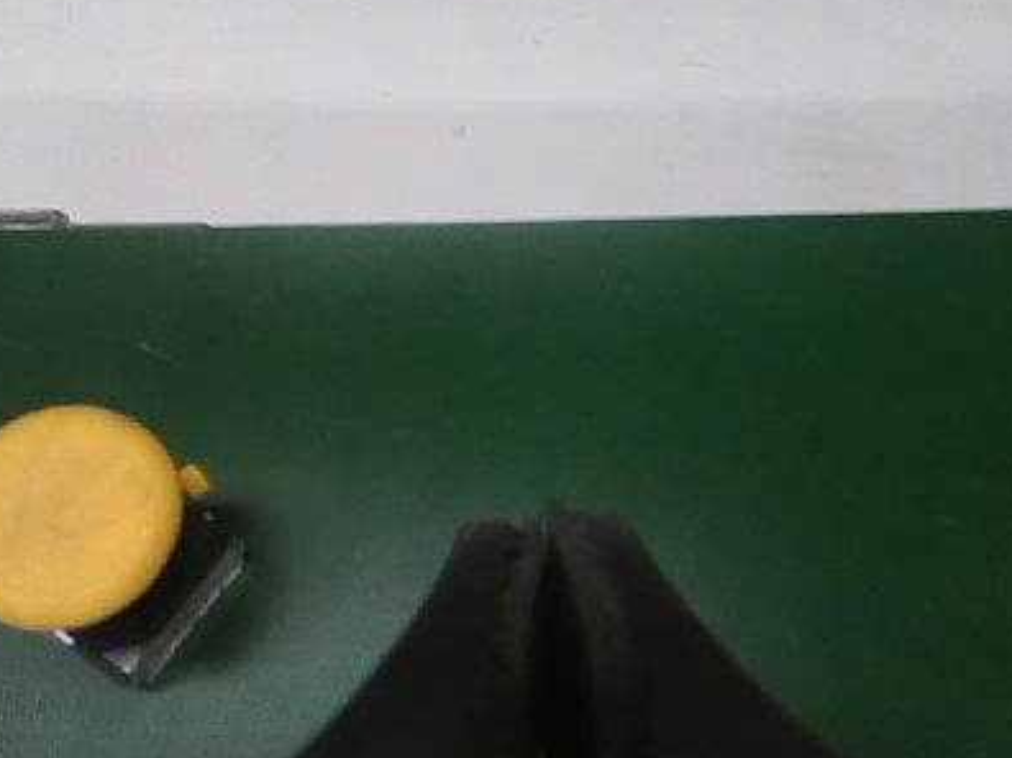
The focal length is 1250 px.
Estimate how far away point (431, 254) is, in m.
0.309
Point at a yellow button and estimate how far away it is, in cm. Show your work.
Position in the image: (65, 500)
Endpoints: (62, 405), (62, 628)
Size in pixels = 628 − 405 = 223 px
Actual size ≈ 4.1 cm
Depth = focal length × actual size / size in pixels = 1250 × 4.1 / 223 = 23.0 cm
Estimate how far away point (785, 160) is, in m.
0.404
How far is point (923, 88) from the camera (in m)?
0.417
